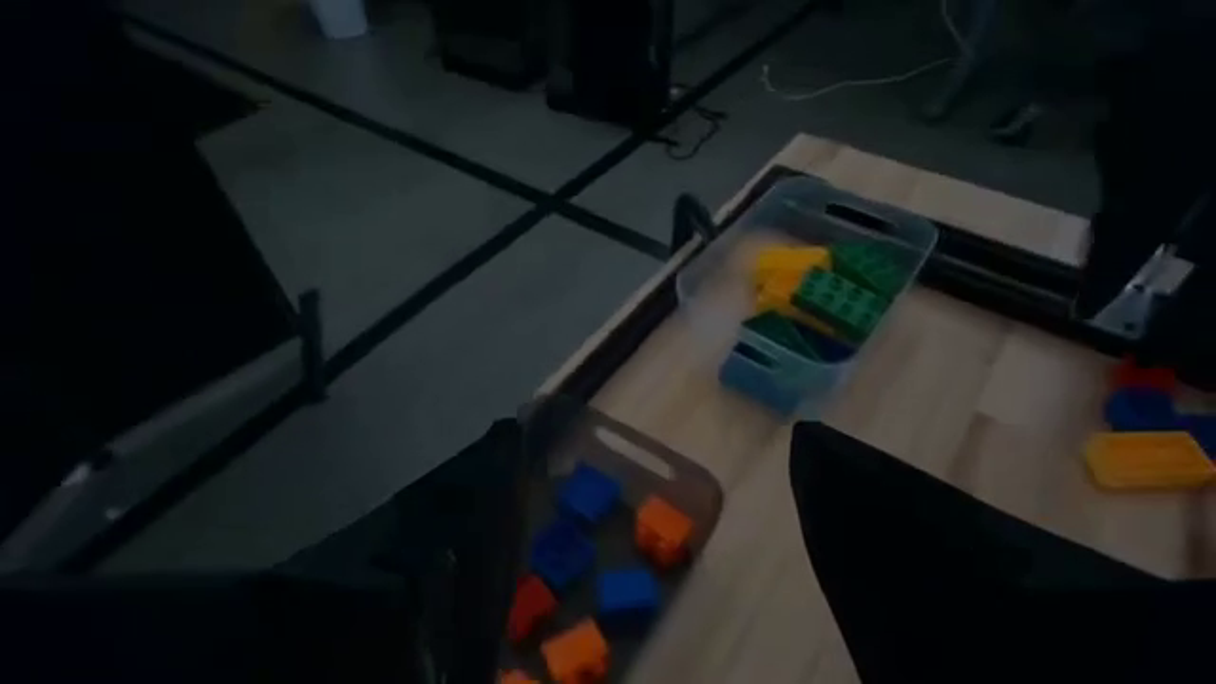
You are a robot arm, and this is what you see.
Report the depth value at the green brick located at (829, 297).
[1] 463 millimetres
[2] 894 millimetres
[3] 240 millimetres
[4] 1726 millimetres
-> 1
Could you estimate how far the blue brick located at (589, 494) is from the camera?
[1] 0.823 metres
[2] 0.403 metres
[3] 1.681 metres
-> 2
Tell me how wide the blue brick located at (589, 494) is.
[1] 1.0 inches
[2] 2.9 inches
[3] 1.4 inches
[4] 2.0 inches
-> 3
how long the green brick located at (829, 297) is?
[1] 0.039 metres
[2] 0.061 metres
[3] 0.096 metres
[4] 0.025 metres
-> 2
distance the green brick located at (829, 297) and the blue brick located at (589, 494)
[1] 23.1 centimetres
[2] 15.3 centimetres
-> 1
